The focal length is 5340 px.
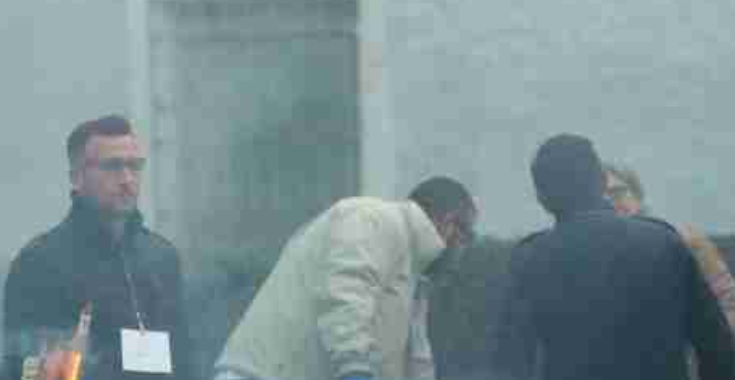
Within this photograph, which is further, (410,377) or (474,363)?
(474,363)

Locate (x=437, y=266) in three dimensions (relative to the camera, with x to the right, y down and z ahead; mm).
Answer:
(224, 244, 17048)

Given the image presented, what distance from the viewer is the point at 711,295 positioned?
14854 millimetres

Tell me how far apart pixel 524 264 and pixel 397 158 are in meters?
11.4

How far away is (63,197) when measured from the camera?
27422 millimetres

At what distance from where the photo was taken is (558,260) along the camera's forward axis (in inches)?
586

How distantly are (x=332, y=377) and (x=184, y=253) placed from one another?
8.40 metres

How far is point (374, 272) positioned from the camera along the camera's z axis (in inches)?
646

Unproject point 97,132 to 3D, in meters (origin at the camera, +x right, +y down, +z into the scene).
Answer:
(-0.76, -0.16, 15.11)

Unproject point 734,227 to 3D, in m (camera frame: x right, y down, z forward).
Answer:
(1.78, 0.18, 25.98)

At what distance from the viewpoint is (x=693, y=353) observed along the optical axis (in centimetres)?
1575

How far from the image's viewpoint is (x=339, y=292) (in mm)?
16246

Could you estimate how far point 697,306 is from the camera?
14769 millimetres

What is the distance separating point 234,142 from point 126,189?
39.9 feet

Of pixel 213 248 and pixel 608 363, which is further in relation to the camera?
pixel 213 248

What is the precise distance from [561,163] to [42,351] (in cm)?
156

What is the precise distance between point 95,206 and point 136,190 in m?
0.26

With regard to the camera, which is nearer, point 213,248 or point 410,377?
point 410,377

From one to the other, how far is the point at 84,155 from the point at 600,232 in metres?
1.51

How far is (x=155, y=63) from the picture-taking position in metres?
27.3

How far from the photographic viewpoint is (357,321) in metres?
16.2
